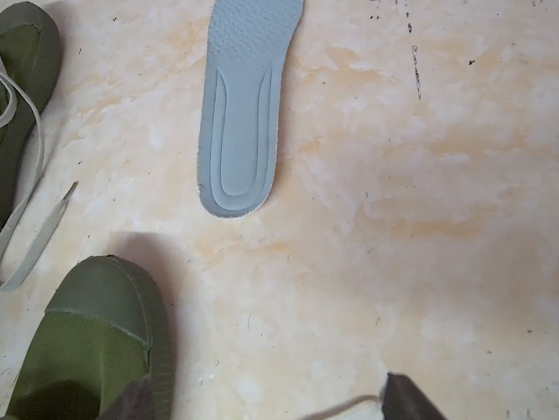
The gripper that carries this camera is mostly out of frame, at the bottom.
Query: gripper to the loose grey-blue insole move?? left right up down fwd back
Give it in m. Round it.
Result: 0.02m to the left, 0.04m up and 0.26m forward from the fingertips.
